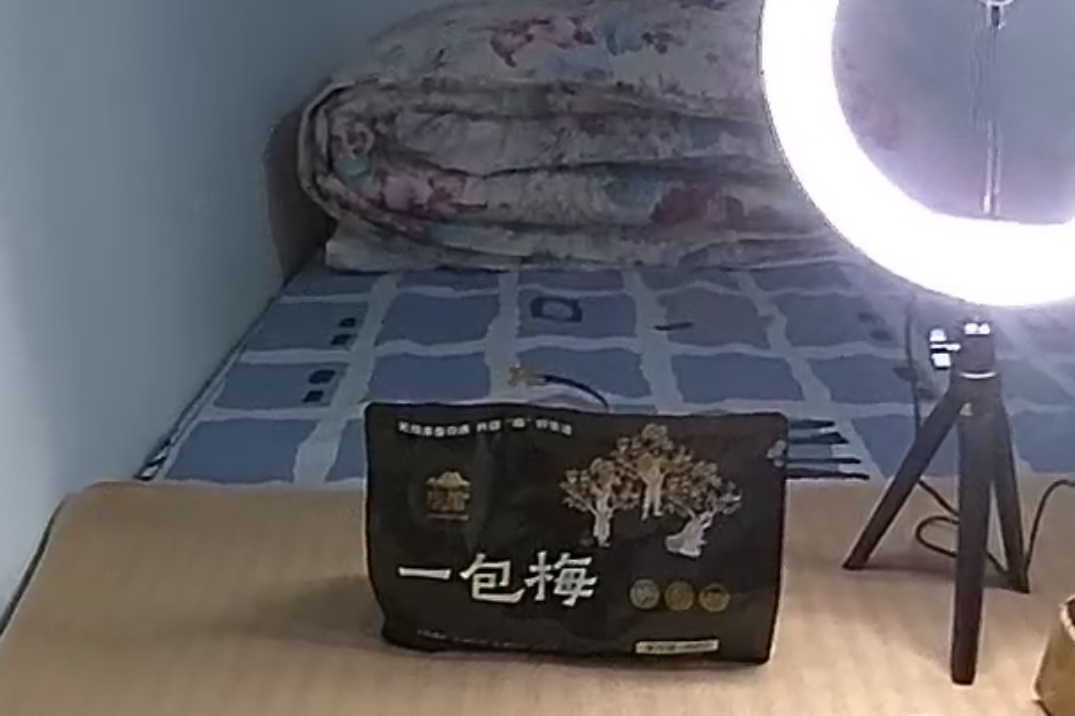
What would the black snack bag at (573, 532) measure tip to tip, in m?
around 0.233 metres
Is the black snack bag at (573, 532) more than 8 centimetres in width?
yes
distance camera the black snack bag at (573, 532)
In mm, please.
608 millimetres or so.
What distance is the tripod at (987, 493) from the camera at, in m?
It's roughly 0.586 metres from the lens.
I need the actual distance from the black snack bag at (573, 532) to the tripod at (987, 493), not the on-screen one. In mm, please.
Close to 244 millimetres.
